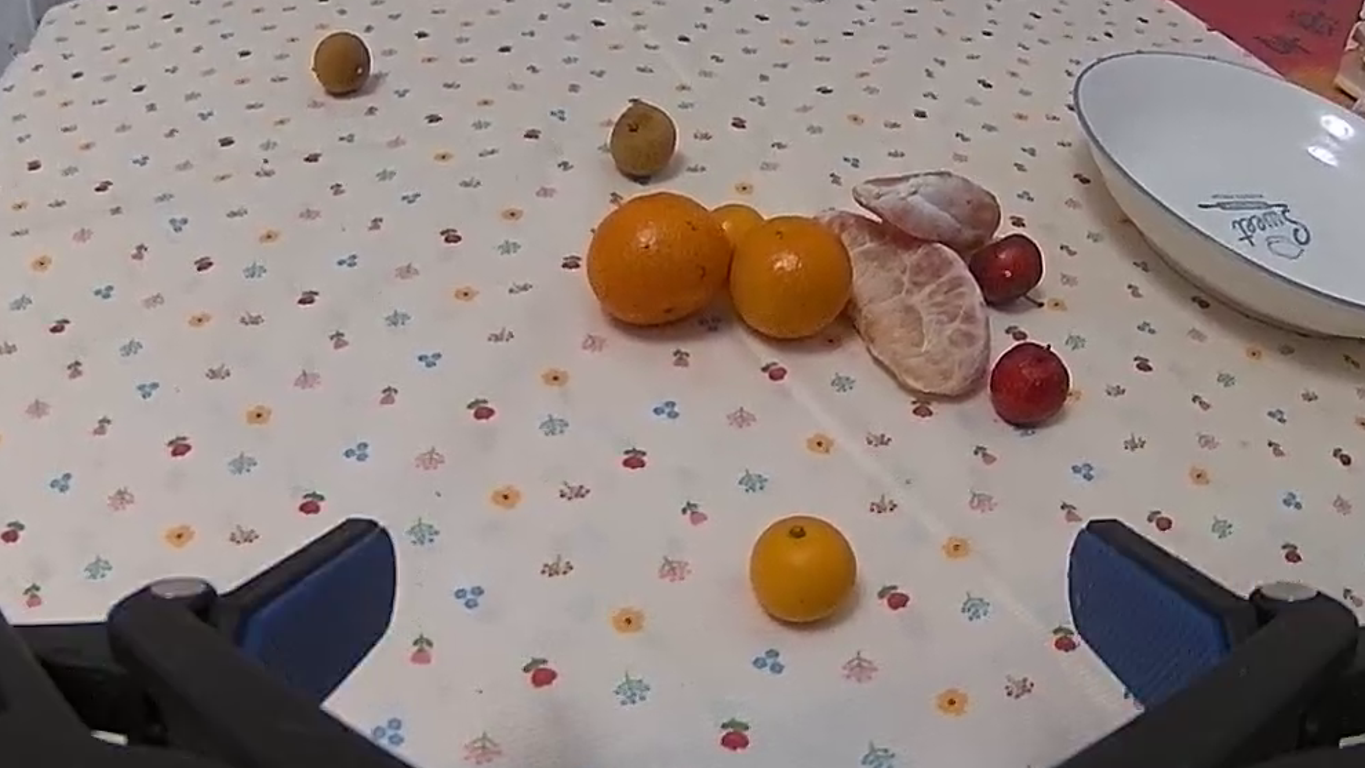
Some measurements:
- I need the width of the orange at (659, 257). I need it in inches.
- Something like 1.7 inches.
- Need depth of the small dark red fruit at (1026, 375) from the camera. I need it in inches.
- The camera is 11.9 inches from the small dark red fruit at (1026, 375).
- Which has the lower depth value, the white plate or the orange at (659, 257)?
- That's the orange.
